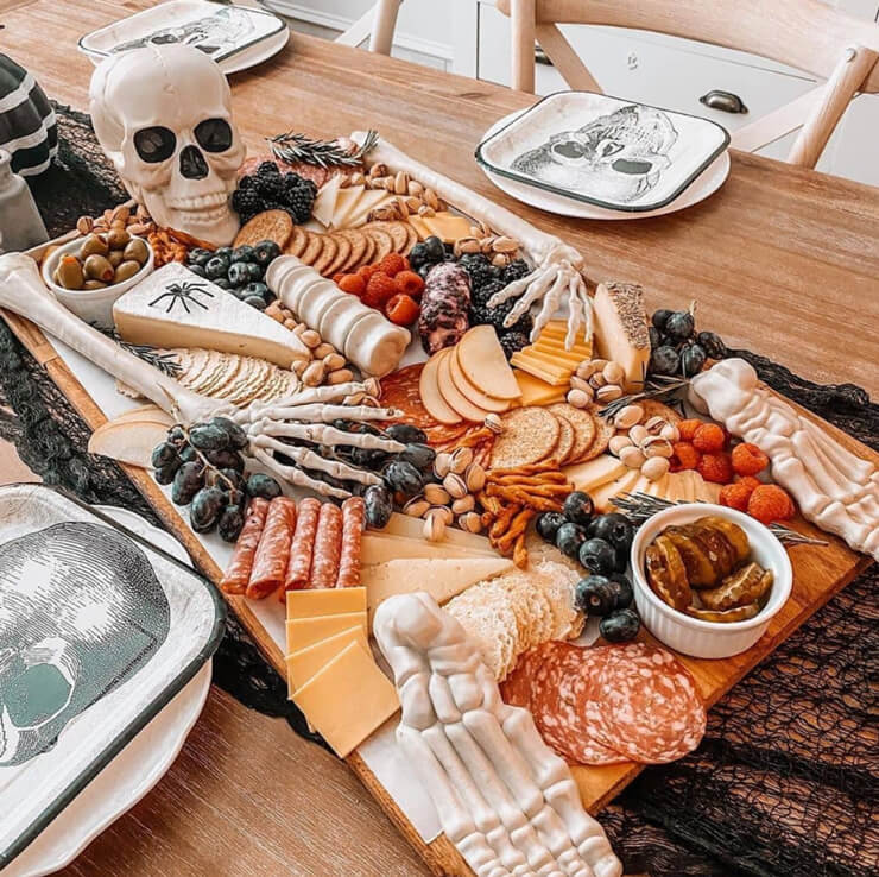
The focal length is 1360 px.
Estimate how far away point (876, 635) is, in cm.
82.2
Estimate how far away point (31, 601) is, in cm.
82.5
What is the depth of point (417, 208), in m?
1.135
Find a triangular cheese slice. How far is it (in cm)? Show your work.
Position in the image: (201, 319)
Edges: (120, 297), (305, 347)
Size in the image = √((305 − 120)² + (347 − 297)²) = 192 px
Actual size ≈ 14.1 cm
Depth = focal length × actual size / size in the image = 1360 × 14.1 / 192 = 99.9 cm
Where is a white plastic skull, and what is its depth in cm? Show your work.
Position in the image: (171, 137)
Edges: (133, 49), (219, 244)
Size in the image = √((219 − 133)² + (244 − 49)²) = 213 px
Actual size ≈ 16.6 cm
Depth = focal length × actual size / size in the image = 1360 × 16.6 / 213 = 106.0 cm
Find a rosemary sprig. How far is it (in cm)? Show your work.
Position in the image: (656, 505)
Edges: (613, 500), (827, 543)
Size in the image = √((827 − 613)² + (543 − 500)²) = 218 px
Actual size ≈ 13.6 cm
Depth = focal length × actual size / size in the image = 1360 × 13.6 / 218 = 84.8 cm
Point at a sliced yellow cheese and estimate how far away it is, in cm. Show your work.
Position in the image: (428, 576)
Edges: (364, 584), (512, 566)
Size in the image = √((512 − 364)² + (584 − 566)²) = 149 px
Actual size ≈ 9.1 cm
Depth = focal length × actual size / size in the image = 1360 × 9.1 / 149 = 83.1 cm
